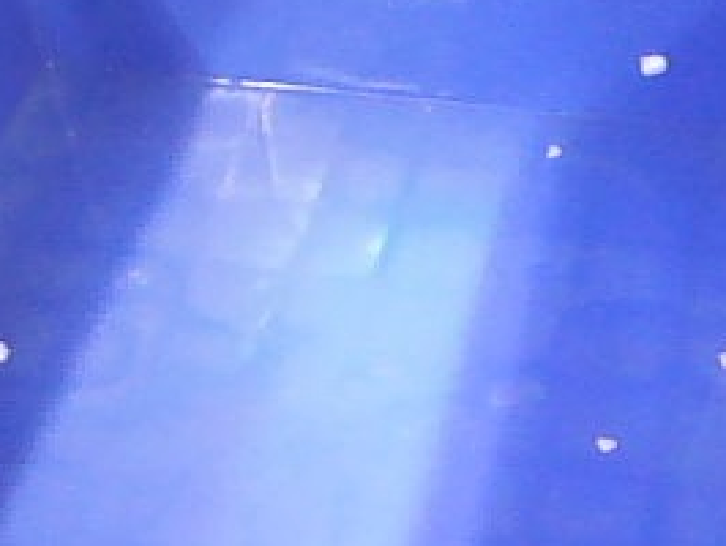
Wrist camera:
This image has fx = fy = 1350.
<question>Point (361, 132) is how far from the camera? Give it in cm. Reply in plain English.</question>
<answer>The distance from the camera to point (361, 132) is 49.5 cm.</answer>
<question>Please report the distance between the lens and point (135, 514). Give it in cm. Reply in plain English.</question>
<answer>In camera coordinates, point (135, 514) has a depth of 38.5 cm.</answer>
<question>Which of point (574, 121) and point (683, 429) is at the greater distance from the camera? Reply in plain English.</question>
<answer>Between point (574, 121) and point (683, 429), the more distant from the lens is point (574, 121).</answer>
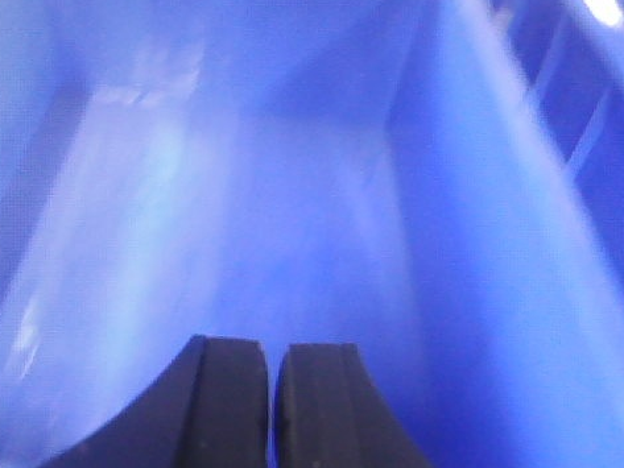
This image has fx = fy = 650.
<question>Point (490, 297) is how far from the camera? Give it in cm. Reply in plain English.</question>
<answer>The distance from the camera to point (490, 297) is 35.4 cm.</answer>
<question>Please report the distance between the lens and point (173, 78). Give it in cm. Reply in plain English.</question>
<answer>In camera coordinates, point (173, 78) has a depth of 58.1 cm.</answer>
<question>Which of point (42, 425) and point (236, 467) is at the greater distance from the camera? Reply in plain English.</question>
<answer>Between point (42, 425) and point (236, 467), the more distant from the lens is point (42, 425).</answer>
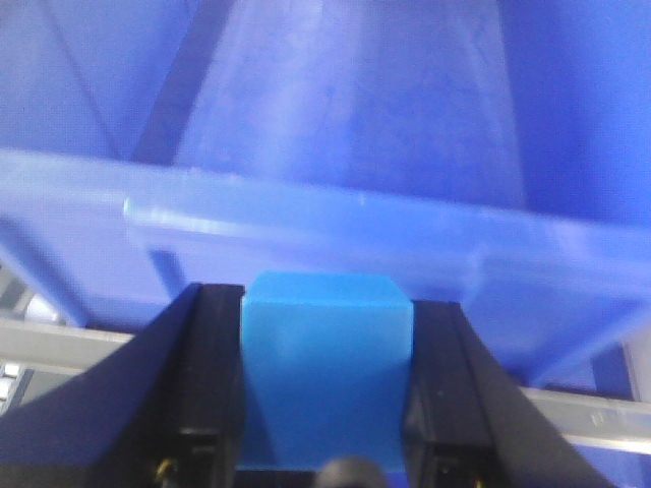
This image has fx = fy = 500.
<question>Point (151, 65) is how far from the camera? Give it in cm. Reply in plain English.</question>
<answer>The distance from the camera to point (151, 65) is 41.6 cm.</answer>
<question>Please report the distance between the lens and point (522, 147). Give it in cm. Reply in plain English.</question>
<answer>In camera coordinates, point (522, 147) has a depth of 41.3 cm.</answer>
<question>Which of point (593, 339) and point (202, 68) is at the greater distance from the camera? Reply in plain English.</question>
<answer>Between point (593, 339) and point (202, 68), the more distant from the lens is point (202, 68).</answer>
